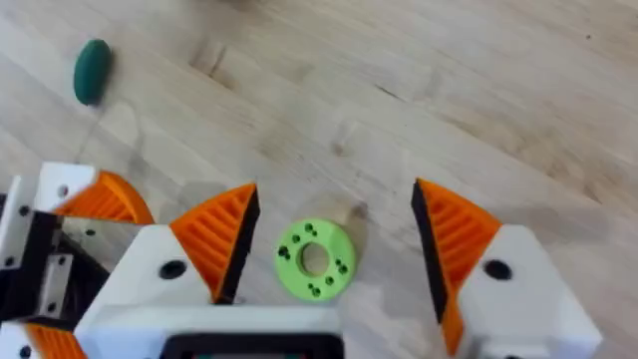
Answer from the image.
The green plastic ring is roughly 88 mm across.
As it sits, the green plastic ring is 21 mm tall.
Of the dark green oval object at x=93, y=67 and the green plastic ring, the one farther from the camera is the dark green oval object.
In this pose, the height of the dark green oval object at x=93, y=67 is 38 mm.
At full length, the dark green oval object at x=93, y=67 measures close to 89 mm.
